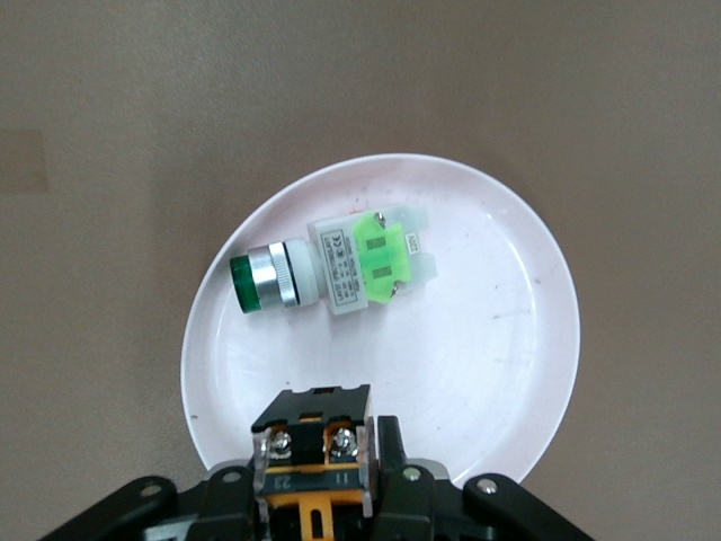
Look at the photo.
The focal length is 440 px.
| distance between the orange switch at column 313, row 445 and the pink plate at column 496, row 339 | 141 mm. |
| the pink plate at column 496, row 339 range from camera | 222 mm. |
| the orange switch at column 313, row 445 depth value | 106 mm. |
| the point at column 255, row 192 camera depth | 186 mm. |
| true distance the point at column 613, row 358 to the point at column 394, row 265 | 154 mm. |
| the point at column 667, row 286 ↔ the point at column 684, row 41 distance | 129 mm. |
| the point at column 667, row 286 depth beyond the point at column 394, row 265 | 70 mm. |
